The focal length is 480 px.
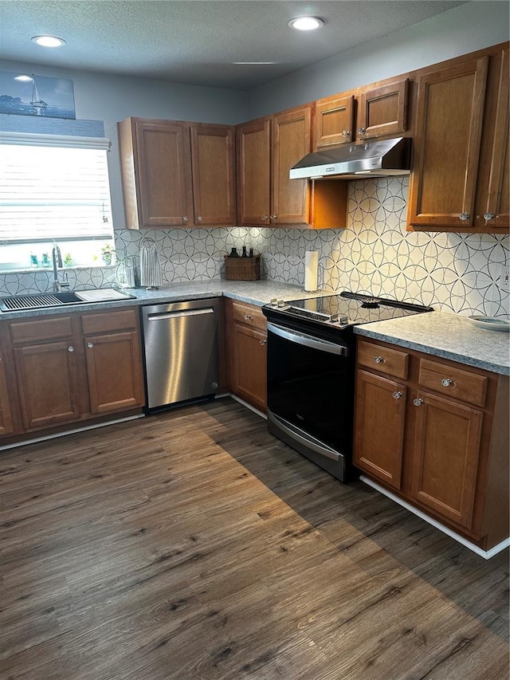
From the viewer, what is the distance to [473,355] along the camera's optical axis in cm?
201

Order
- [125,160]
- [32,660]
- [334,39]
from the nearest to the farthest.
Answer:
[32,660] → [334,39] → [125,160]

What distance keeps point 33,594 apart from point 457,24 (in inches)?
134

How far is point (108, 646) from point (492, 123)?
8.76 ft

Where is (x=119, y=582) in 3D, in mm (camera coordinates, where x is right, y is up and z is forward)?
(-581, -1041, 2072)

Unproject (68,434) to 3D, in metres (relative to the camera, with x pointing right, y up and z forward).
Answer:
(-1.34, -0.68, 3.48)

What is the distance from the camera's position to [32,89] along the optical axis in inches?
134

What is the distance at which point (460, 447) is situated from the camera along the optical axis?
2129 millimetres

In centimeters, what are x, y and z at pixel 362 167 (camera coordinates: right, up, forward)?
(57, 93, 258)

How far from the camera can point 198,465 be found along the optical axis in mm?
3002

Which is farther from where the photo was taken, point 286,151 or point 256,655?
point 286,151

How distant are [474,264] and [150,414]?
8.26 ft

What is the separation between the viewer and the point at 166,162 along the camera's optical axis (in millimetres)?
3717

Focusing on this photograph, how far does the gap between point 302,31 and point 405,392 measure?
2168mm

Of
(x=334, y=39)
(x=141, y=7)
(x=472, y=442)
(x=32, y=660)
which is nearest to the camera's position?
(x=32, y=660)

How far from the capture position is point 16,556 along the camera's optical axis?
2.23m

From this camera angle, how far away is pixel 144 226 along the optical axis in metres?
3.72

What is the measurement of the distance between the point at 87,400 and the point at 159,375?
1.81ft

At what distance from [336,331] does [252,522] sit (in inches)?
42.6

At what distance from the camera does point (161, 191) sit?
3734mm

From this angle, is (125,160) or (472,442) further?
(125,160)

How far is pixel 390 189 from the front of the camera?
305 centimetres

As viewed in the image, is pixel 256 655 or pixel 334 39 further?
pixel 334 39
